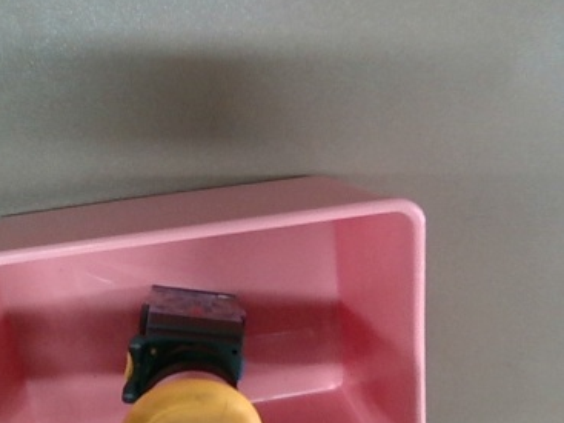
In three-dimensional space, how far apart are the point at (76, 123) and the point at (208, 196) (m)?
Roughly 0.053 meters

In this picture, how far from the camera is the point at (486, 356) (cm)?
Roughly 26.2 centimeters

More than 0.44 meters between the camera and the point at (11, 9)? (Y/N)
N

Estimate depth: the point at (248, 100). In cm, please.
Roughly 21.5 centimeters

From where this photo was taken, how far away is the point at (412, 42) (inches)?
Roughly 8.7 inches

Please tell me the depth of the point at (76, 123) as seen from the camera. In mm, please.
Roughly 206 millimeters

